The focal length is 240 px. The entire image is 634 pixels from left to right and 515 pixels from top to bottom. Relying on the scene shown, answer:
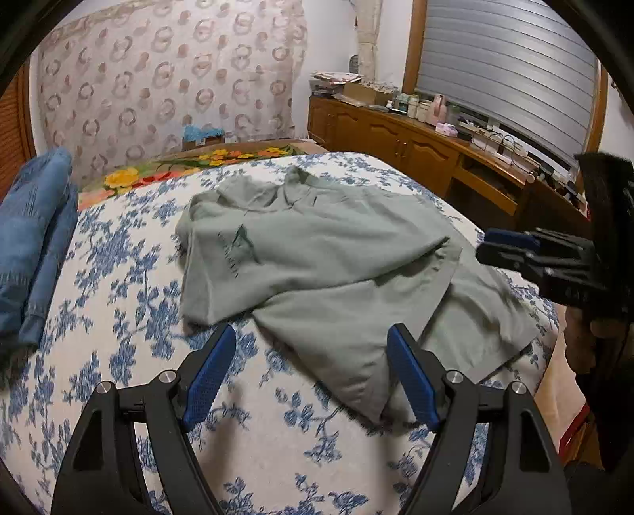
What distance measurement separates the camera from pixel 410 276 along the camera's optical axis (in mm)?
183

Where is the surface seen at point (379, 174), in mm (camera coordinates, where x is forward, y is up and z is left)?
(378, 152, -114)

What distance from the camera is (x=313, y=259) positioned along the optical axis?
176 mm

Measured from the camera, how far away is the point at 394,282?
0.180m

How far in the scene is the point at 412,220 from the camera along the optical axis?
0.260 metres

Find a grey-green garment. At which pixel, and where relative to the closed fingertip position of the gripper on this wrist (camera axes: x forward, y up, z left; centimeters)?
(329,262), offset (4.7, 3.8, -1.4)

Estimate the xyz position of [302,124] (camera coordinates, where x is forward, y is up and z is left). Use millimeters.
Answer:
(1991, 1297, 73)

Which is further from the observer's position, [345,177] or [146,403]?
[345,177]

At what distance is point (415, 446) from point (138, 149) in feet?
7.071

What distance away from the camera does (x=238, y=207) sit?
24.7 cm

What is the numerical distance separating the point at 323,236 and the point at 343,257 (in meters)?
0.022

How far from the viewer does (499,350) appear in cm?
14.9

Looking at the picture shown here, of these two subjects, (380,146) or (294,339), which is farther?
(380,146)

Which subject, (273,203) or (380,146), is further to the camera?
(380,146)

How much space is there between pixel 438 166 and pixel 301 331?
1348 mm

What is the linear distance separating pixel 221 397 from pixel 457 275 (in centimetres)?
22.4

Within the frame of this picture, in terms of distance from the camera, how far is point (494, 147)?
41.32 inches

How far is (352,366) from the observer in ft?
0.386
